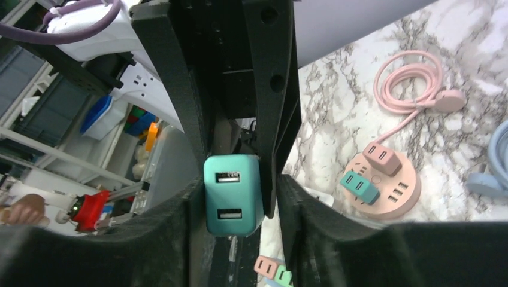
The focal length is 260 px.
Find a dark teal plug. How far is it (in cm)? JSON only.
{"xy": [355, 182], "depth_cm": 36.6}
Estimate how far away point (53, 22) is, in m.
0.325
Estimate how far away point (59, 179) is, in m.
1.885
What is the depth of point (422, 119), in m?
0.424
